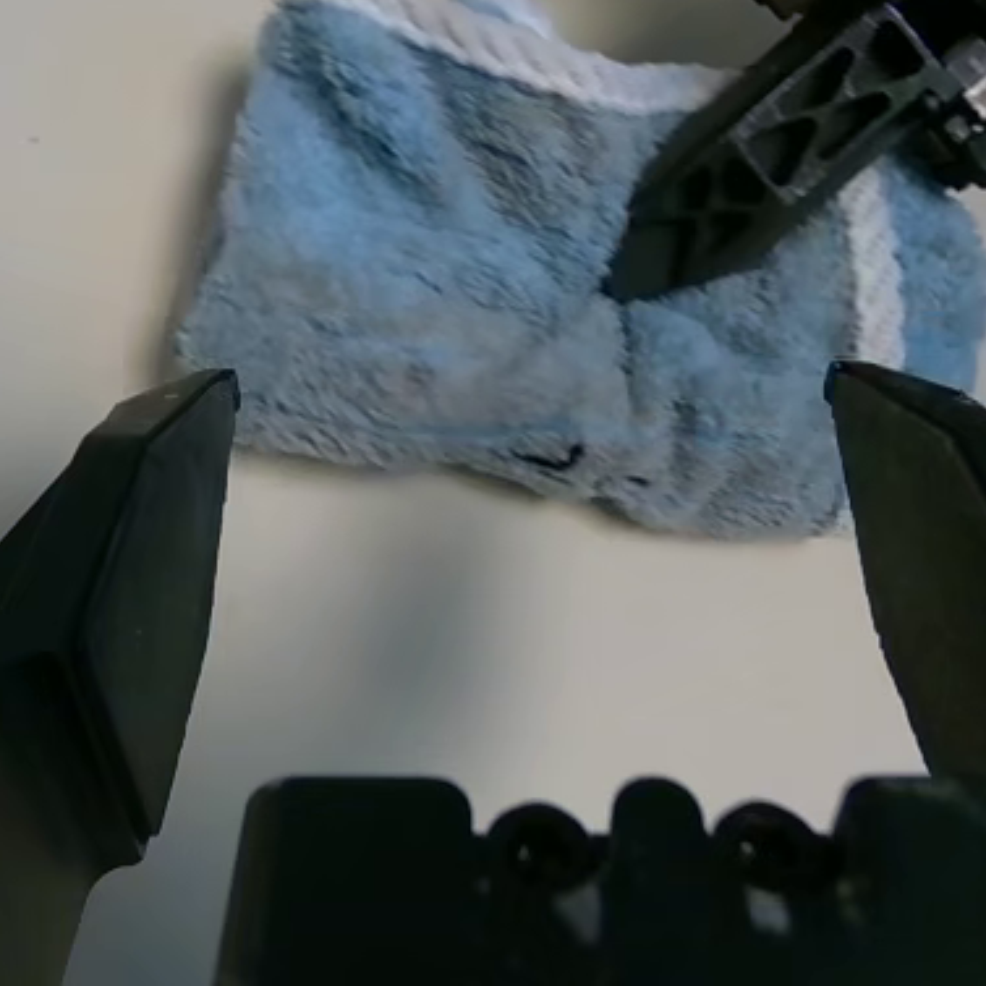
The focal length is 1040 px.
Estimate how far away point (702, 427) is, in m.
0.222
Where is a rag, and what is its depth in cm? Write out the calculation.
Pixel: (438, 163)
Edge pixels: (549, 493), (635, 65)
Span in the image = sqrt((635 - 549)**2 + (493 - 65)**2) = 437 px
True span ~ 9.4 cm
Depth = focal length * true span / span in the image = 1040 * 9.4 / 437 = 22.4 cm
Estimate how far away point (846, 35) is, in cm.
20.8
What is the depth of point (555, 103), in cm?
21.3
